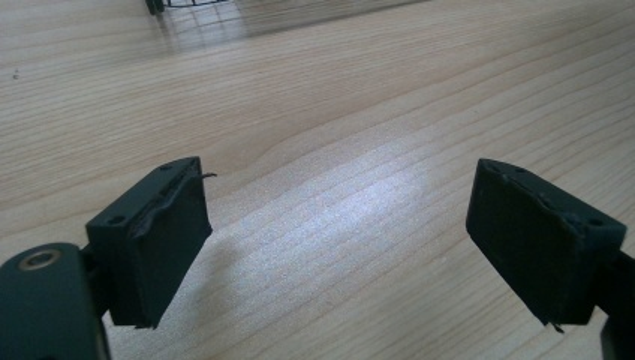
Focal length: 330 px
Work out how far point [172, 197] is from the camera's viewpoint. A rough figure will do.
8cm
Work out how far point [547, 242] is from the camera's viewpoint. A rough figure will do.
7cm
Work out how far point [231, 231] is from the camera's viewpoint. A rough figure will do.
13cm
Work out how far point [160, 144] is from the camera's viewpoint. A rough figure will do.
14cm
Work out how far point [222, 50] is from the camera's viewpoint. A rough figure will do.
17cm
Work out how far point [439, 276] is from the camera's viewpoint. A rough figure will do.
13cm
